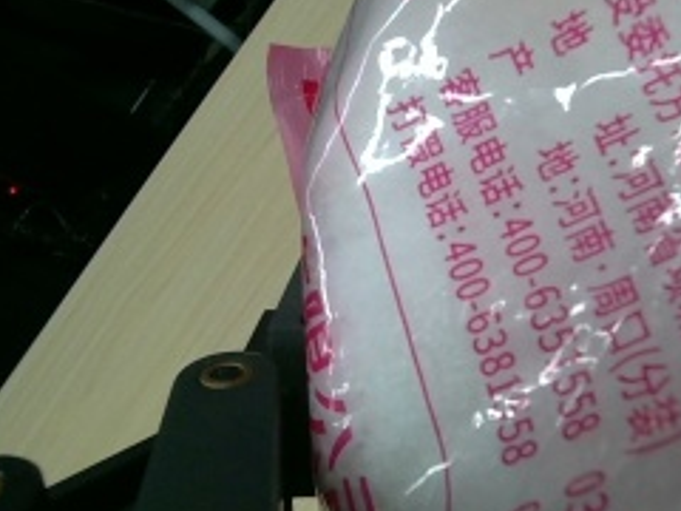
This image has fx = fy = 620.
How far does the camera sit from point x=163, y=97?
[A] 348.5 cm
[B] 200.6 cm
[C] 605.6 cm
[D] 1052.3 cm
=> B
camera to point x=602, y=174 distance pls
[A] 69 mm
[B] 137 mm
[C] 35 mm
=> A
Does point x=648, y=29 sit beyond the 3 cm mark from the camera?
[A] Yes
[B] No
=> A
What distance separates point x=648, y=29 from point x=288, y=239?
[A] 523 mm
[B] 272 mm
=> B
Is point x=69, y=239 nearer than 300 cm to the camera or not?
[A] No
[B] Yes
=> B
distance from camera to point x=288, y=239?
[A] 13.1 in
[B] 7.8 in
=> A
